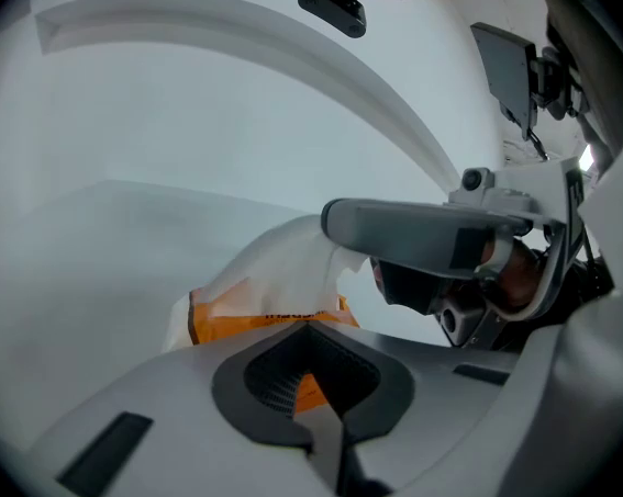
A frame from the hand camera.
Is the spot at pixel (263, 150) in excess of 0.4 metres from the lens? yes
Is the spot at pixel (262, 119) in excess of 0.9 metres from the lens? no
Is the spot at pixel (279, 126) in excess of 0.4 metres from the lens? yes
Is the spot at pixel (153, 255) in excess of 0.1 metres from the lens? yes
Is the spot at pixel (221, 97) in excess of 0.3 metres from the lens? yes
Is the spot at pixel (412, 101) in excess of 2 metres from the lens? no
